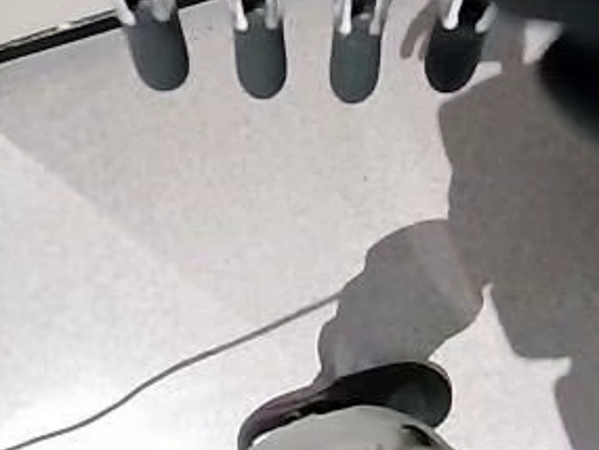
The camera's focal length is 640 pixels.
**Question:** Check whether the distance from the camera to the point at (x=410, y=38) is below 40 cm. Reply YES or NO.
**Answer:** NO

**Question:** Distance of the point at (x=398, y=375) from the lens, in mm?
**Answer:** 611 mm from the camera.

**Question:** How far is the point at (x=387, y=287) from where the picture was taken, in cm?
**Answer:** It's roughly 64.6 cm from the lens.

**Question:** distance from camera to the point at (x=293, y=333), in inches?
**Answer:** It's about 24.6 in away.

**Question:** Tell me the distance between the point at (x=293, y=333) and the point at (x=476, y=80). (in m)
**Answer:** Approximately 0.339 m.

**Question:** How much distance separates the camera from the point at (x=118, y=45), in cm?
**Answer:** It's 71.1 cm away.

